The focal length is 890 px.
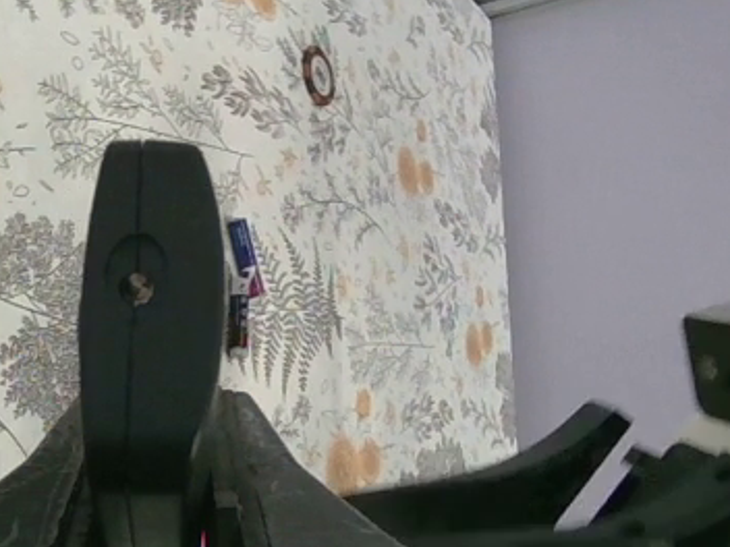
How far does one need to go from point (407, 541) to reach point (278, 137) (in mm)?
287

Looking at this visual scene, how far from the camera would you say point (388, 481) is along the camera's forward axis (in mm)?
632

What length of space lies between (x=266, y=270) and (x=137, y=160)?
0.430 metres

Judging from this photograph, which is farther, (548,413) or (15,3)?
(548,413)

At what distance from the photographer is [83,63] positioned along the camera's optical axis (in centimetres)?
39.0

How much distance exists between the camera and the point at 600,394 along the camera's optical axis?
909mm

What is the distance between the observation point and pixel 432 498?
34.3 centimetres

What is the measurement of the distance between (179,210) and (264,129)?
45.4 cm

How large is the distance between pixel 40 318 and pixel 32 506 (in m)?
0.277

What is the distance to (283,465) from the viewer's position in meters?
0.104

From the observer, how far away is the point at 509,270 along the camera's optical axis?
969 mm

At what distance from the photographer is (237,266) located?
0.483m

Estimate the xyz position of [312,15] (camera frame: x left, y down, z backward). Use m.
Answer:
(0.038, -0.174, -0.610)

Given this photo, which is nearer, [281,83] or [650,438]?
[281,83]

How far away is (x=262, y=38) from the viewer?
1.780 feet

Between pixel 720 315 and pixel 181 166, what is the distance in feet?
0.978

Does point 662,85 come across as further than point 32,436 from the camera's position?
Yes

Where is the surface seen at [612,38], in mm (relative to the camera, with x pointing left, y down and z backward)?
(-241, -236, -966)

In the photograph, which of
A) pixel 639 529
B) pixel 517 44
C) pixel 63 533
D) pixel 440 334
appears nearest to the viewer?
pixel 63 533

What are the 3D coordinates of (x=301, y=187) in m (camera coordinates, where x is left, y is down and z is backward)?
(0.041, -0.054, -0.564)

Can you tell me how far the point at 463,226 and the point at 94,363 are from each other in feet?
2.507

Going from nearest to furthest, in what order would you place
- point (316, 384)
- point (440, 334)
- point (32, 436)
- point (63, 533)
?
point (63, 533), point (32, 436), point (316, 384), point (440, 334)

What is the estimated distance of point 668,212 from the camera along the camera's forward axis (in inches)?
36.06
